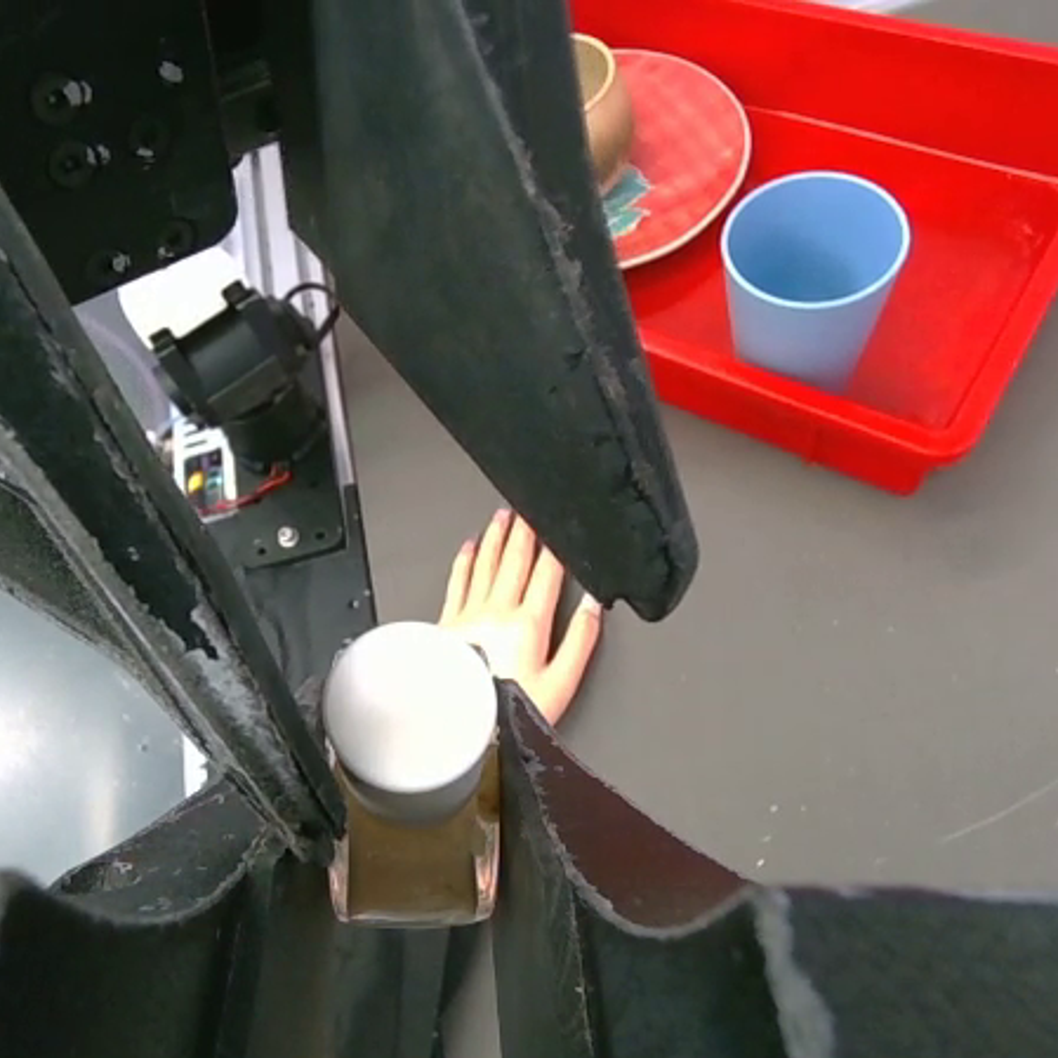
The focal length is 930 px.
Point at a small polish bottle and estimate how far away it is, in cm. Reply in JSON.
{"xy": [408, 696], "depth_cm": 11.7}
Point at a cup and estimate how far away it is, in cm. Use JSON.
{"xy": [816, 241], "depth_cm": 49.5}
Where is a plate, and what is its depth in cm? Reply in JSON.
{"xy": [691, 147], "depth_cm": 64.9}
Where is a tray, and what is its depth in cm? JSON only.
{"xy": [1000, 140], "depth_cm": 58.8}
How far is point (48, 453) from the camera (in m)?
0.065
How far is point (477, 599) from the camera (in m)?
0.534
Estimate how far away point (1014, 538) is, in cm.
50.2
